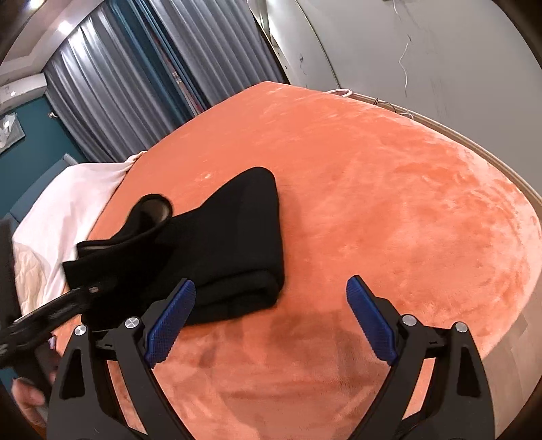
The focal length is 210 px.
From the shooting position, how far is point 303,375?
110mm

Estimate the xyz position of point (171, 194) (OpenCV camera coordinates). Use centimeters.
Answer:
(-22.0, -6.0, 42.8)

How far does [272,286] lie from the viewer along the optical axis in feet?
0.505

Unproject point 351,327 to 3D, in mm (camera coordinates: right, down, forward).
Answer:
(55, 73, 122)

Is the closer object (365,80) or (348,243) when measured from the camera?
(348,243)

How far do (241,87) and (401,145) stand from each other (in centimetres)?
193.4

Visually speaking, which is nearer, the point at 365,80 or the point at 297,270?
the point at 297,270

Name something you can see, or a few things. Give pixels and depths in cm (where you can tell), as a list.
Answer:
- pants (224, 237)
- blanket (390, 190): 18.4 cm

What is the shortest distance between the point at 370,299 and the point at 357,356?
2.24 inches

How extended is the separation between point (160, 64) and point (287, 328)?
2.240m

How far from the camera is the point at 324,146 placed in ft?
0.958

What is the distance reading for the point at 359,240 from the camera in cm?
16.6

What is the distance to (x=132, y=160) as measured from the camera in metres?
1.378

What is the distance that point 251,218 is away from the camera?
0.201 metres

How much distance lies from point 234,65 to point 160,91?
0.763 meters

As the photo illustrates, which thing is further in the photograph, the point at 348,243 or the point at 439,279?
the point at 348,243

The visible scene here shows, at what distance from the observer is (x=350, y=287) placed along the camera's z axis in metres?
0.106

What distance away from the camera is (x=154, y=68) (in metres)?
1.363
